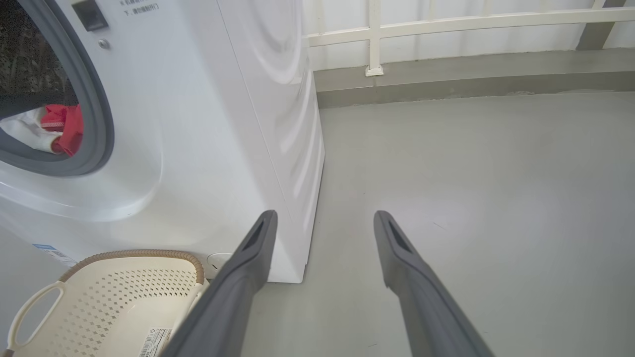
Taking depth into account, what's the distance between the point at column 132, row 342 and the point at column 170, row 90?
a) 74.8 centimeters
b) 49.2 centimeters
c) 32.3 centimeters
b
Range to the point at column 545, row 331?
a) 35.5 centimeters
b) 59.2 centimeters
a
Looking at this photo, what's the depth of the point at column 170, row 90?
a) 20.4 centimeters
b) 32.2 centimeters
a
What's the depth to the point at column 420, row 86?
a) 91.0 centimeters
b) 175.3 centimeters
a
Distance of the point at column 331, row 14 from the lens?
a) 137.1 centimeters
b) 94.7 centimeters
b
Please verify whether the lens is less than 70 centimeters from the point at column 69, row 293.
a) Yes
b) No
a
